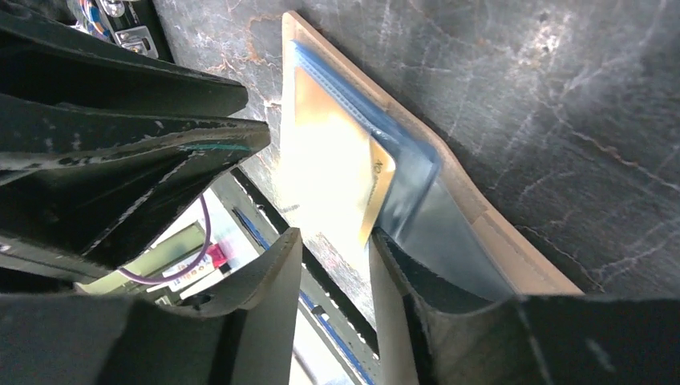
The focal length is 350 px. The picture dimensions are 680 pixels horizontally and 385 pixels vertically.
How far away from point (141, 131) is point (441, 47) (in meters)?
0.086

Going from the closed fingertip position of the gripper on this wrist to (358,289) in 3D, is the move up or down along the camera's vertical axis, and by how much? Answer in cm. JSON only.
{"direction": "down", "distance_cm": 4.3}

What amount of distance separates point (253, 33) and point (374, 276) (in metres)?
0.125

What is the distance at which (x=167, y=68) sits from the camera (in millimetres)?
125

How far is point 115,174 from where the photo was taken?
109mm

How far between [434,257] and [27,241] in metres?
0.118

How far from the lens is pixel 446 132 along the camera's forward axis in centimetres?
9.9

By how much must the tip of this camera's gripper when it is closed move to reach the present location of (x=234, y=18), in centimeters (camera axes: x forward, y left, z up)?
(2.4, 5.1, 10.5)

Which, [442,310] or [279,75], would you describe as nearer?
[442,310]

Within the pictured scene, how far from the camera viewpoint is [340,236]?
0.564ft

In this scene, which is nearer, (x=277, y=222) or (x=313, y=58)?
(x=313, y=58)

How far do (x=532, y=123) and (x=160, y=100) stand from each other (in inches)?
4.91

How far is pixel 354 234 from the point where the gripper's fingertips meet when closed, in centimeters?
1.0

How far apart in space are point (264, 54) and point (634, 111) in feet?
0.481

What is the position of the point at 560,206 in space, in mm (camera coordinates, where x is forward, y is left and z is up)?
(81, -53, -3)

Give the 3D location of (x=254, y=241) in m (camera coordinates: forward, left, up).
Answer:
(0.388, 0.094, -0.054)

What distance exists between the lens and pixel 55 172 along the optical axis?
0.315 feet

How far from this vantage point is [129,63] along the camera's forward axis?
0.114 metres

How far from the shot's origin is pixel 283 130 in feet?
0.580

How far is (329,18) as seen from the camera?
0.115 m

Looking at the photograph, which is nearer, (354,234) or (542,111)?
(542,111)

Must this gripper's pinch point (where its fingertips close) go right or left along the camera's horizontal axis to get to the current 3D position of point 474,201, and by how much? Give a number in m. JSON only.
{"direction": "right", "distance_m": 0.040}

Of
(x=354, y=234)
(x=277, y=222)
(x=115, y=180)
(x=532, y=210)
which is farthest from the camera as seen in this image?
(x=277, y=222)

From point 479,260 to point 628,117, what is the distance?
54 mm

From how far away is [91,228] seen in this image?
0.112m

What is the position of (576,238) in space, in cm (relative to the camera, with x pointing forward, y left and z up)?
(8.2, -5.7, -1.1)

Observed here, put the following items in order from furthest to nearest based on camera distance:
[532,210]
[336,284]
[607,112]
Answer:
[336,284] → [532,210] → [607,112]
